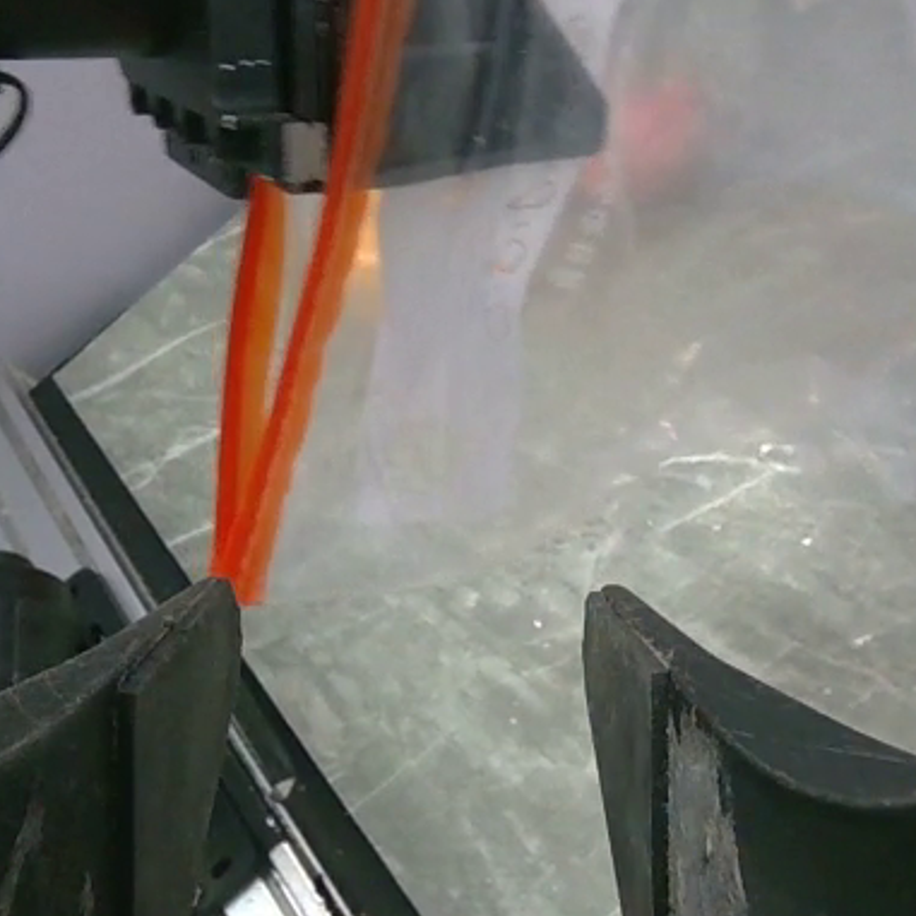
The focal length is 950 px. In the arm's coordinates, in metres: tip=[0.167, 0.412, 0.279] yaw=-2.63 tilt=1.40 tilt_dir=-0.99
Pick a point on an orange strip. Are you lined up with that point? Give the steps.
Orange strip: pixel (323, 277)
Where the gripper would land, going straight down: (673, 840)
Gap right in the picture ≈ -0.017 m
Gap up in the picture ≈ 0.061 m
Picture right, in the arm's axes = (cos(yaw), sin(yaw)) = (cos(-2.63), sin(-2.63)) = (-0.872, -0.490)
Picture up, in the arm's axes = (-sin(yaw), cos(yaw)) = (0.490, -0.872)
Move = gap right × picture right + gap up × picture up = -0.017 × (-0.872, -0.490) + 0.061 × (0.490, -0.872) = (0.045, -0.045) m
Target = tip + move = (0.167, 0.412) + (0.045, -0.045) = (0.212, 0.367) m
Length of the move = √(0.045² + (-0.045)²) = 0.064 m
Lined up (within 0.02 m)? 0.064 ≥ 0.02, so no
